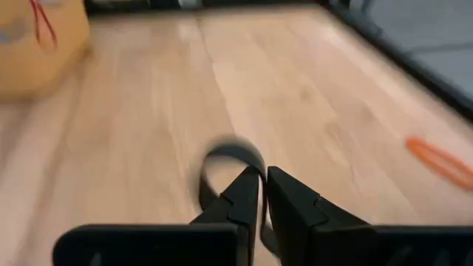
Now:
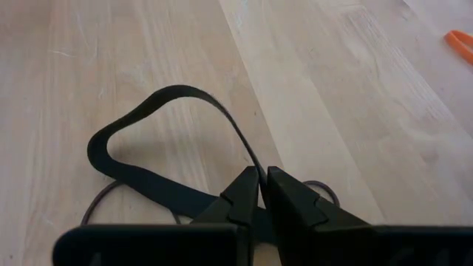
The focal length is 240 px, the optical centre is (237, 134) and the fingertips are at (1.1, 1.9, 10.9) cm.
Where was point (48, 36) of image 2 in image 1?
[108, 152]
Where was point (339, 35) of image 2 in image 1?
[321, 141]
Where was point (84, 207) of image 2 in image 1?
out of view
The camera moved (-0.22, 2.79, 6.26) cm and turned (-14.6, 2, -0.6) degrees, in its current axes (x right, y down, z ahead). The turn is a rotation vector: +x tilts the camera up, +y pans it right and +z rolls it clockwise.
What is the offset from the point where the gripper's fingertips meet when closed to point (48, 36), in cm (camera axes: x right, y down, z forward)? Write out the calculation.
Same point in image 1: (108, 152)
Lens distortion: small
Without the rotation = (108, 152) rotated by (14.6, -2, 0.6) degrees = (95, 89)
Shift in y = 89 - 36 = 53 px
Pixels from centre = 89 - 134 = -45 px
Depth = (focal length * move down - pixels from centre * move ahead) / shift = (240 * 2.79 - (-45) * 6.26) / 53 = (669.6 - (-281.7)) / 53 = 951.3 / 53 = 17.9 cm
Right of the camera ≈ -14.3 cm
Down from the camera ≈ -7.4 cm
From the fingertips = (right, down, depth) - fingertips = (-14.3, -7.4, 17.9) - (1.1, 1.9, 10.9) = (-15.4, -9.3, 7.0) cm
Between the fingers? no
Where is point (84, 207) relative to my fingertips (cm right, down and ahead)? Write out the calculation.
Same point in image 1: out of view, so can't triangulate
Estimated depth ≈ 12.6 cm
Right of the camera = (x - centre x) * depth / focal length = (84 - 237) * 12.6 / 240 = -8.0 cm
Down from the camera = (y - centre y) * depth / focal length = (207 - 134) * 12.6 / 240 = 3.8 cm
From the fingertips = (right, down, depth) - fingertips = (-8.0, 3.8, 12.6) - (1.1, 1.9, 10.9) = (-9.1, 1.9, 1.7) cm
Between the fingers? no
